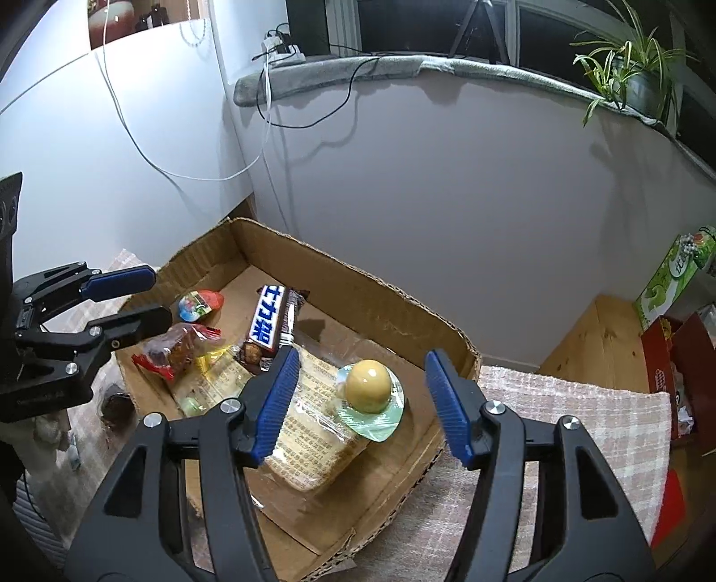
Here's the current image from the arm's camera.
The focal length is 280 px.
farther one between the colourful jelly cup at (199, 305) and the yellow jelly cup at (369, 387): the colourful jelly cup
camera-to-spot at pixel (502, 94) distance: 34 cm
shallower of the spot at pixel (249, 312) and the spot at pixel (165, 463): the spot at pixel (165, 463)
